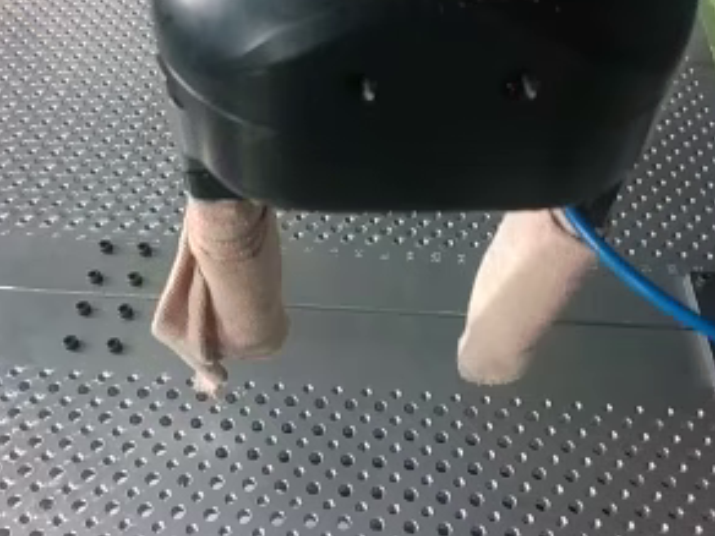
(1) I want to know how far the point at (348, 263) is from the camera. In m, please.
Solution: 0.573
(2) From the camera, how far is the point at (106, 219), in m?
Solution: 0.596
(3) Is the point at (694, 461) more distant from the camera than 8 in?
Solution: yes
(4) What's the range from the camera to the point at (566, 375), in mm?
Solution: 514
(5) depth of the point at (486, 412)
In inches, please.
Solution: 19.4
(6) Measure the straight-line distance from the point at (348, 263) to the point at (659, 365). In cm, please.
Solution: 23.3
